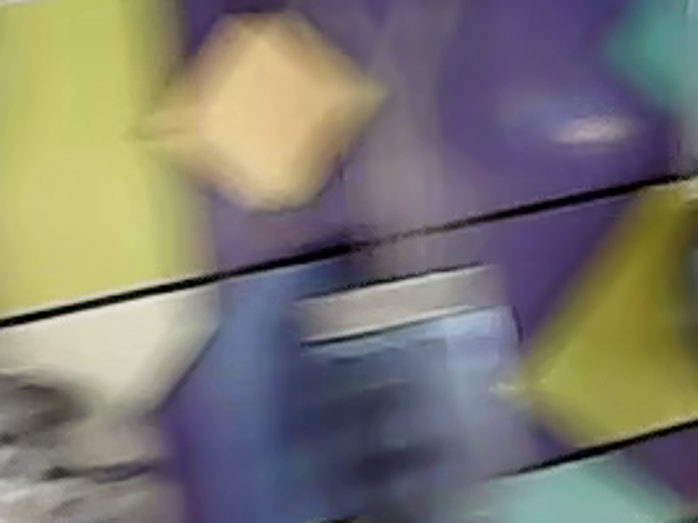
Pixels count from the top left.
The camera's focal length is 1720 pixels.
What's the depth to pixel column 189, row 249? 331 millimeters
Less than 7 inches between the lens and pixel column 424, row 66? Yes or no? no
